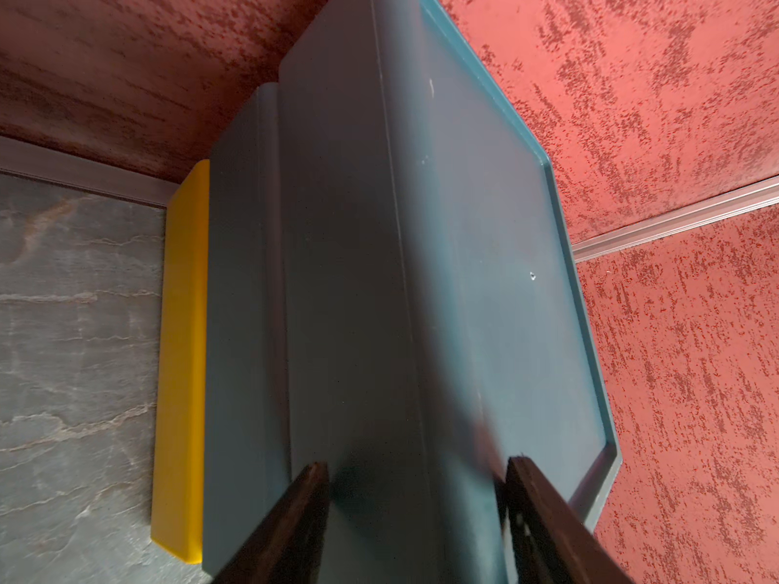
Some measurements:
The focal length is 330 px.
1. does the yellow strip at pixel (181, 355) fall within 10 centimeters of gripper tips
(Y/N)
N
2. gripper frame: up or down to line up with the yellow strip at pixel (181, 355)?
down
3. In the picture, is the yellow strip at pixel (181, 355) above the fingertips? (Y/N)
Y
